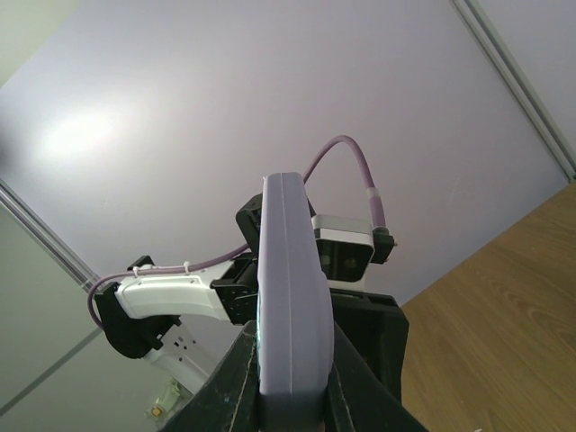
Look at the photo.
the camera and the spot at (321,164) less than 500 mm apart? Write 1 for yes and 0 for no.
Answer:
0
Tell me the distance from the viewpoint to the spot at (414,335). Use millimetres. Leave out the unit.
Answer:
682
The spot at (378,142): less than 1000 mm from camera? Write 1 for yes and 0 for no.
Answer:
1
